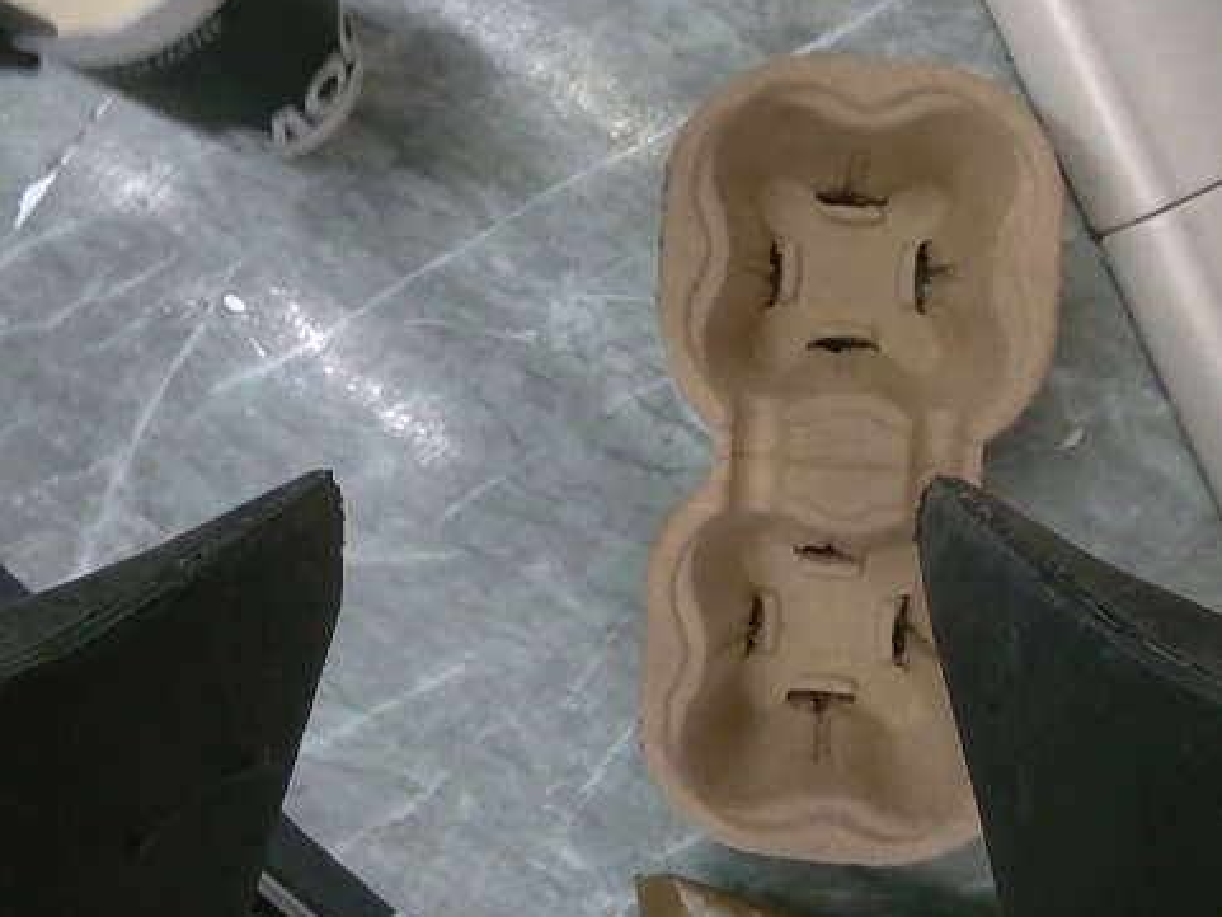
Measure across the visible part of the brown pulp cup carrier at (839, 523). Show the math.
Real size ≈ 21.3 cm
Opposite edges: (814, 857), (875, 61)
Size in pixels = √((875 − 814)² + (857 − 61)²) = 798 px
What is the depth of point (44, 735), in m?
0.078
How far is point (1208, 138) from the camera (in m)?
0.293
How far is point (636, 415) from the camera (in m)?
0.341
